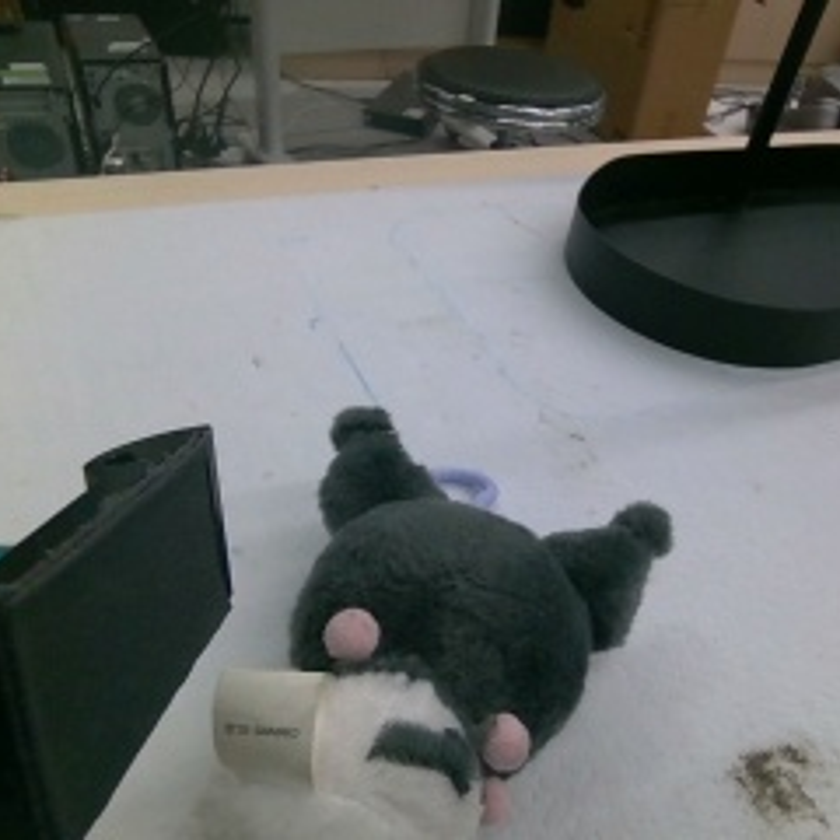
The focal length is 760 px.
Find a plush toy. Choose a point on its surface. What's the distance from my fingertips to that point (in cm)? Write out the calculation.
Where the fingertips would meet: at (565, 470), depth ≈ 11.4 cm
Plush toy: at (456, 610), depth ≈ 15.1 cm
Ahead = object depth − fingertip depth = 15.1 − 11.4 = 3.7 cm
Right of the fingertips ≈ -1.8 cm
Down from the fingertips ≈ 3.0 cm
Total distance = √(ahead² + right² + down²) = √(3.7² + (-1.8)² + 3.0²) = 5.1 cm
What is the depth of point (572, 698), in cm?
16.2
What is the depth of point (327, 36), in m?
2.010
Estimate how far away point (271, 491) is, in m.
0.238
